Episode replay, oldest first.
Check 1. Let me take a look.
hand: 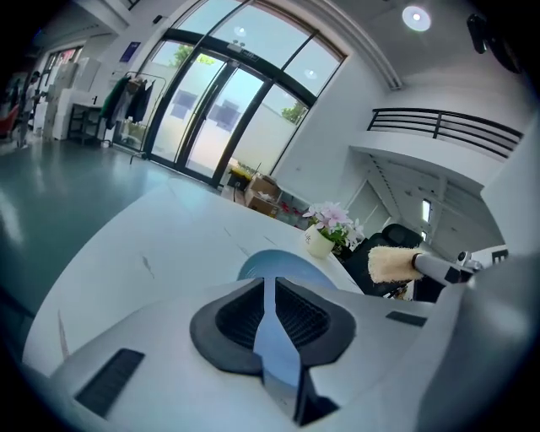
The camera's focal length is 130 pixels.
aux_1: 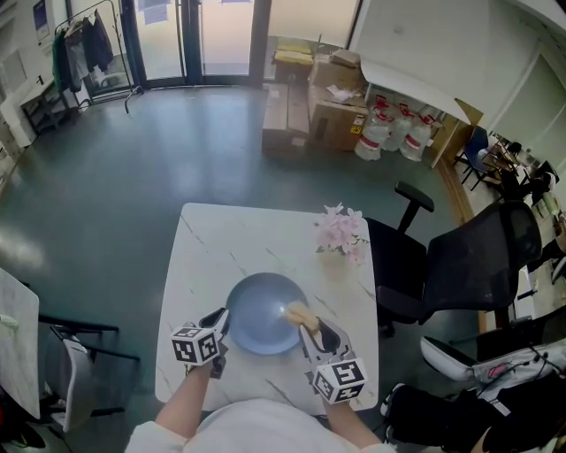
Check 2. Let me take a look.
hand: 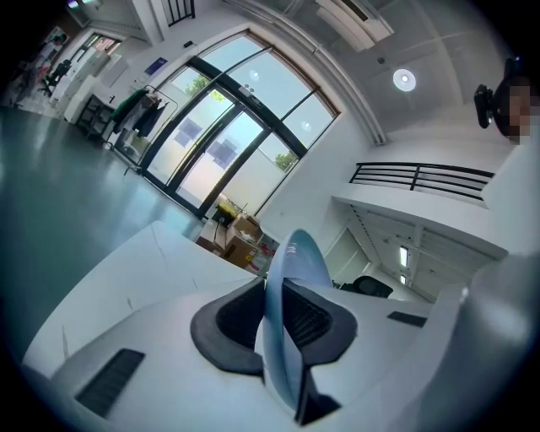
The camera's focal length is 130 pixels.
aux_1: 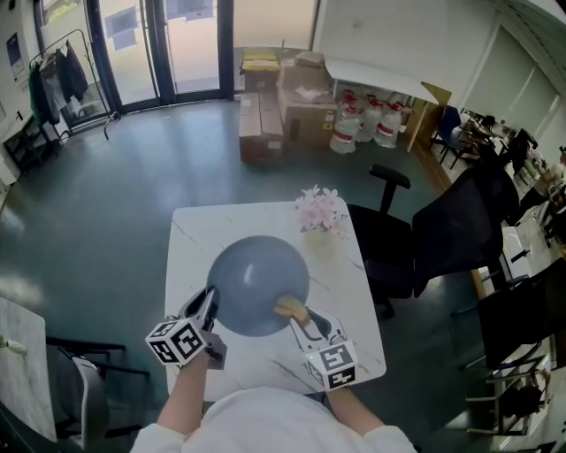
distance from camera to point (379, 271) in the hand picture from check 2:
4.11 meters.
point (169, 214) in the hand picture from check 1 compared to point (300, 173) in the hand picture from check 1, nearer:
Point (169, 214) in the hand picture from check 1.
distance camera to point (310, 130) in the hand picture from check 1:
2.11 meters.
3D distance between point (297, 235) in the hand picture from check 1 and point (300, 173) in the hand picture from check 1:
2.22 meters.
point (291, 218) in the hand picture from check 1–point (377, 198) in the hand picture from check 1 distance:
3.52 meters.
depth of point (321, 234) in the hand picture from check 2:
3.16 meters.
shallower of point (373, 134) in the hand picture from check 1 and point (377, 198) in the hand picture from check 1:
Point (373, 134) in the hand picture from check 1.
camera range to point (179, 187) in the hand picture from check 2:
2.17 meters.
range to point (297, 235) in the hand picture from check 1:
0.51 meters.
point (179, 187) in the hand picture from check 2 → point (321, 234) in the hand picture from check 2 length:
3.43 meters.
